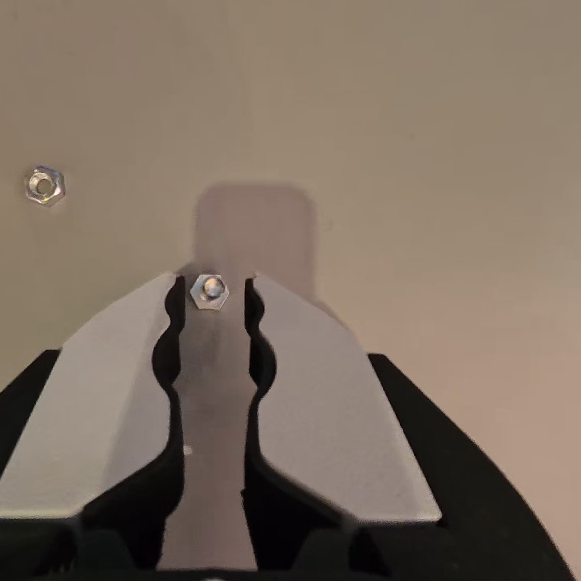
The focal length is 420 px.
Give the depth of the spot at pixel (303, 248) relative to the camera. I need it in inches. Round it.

7 inches

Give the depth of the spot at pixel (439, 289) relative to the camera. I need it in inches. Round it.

7 inches

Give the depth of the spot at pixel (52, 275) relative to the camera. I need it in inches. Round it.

6 inches

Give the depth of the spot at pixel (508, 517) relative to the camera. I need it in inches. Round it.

3 inches

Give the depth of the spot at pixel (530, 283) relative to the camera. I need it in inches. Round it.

8 inches

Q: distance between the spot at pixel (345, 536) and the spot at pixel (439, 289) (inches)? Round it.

6 inches

